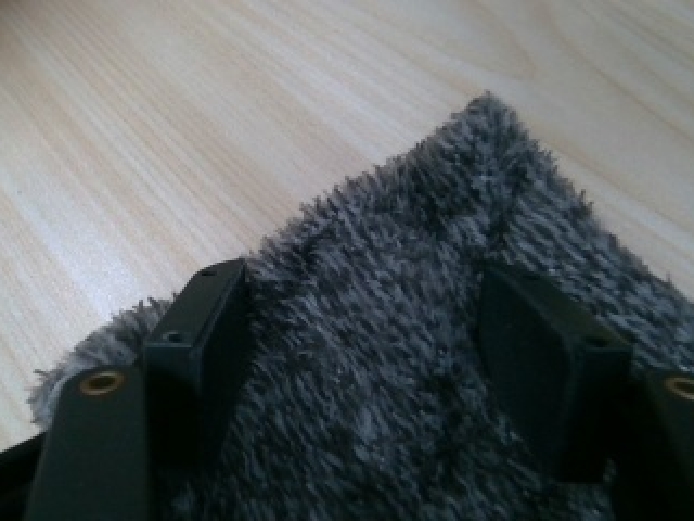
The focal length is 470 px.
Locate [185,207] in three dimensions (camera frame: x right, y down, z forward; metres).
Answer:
(-0.045, -0.015, 0.127)

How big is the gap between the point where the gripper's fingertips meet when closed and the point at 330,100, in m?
0.058

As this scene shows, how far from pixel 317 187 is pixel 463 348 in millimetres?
63

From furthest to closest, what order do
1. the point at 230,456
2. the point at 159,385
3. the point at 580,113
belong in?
1. the point at 580,113
2. the point at 230,456
3. the point at 159,385

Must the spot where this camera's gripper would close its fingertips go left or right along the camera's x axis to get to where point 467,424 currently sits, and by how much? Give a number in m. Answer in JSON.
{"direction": "right", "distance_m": 0.018}

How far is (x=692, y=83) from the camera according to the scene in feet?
0.436

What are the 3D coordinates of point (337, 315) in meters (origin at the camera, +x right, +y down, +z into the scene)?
(-0.002, 0.010, 0.086)

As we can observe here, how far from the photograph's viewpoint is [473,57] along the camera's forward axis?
0.139m

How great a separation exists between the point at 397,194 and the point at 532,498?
0.187ft

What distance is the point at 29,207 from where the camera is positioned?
0.129 meters

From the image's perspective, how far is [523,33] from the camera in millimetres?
141

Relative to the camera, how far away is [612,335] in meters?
0.065

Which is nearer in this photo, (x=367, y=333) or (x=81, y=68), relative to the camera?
(x=367, y=333)

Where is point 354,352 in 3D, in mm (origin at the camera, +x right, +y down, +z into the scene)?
(1, 16, 83)

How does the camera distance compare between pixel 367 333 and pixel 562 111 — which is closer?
pixel 367 333

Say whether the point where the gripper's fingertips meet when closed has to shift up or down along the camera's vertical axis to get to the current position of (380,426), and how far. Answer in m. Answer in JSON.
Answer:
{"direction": "down", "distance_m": 0.021}

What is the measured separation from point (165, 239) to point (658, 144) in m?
0.132

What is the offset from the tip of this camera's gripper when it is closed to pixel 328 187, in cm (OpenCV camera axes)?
(-0.7, -2.6, 1.4)

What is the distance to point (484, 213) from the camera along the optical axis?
0.298ft

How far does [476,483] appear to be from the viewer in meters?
0.077

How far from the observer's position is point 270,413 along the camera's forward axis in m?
0.082

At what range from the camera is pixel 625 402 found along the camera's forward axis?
0.062 m

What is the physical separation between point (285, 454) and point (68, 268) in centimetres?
8.3

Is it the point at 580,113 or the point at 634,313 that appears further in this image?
the point at 580,113

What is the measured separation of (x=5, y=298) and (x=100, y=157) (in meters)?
0.047

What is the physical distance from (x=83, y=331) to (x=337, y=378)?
0.245 ft

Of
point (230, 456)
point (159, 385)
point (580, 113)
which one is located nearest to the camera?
point (159, 385)
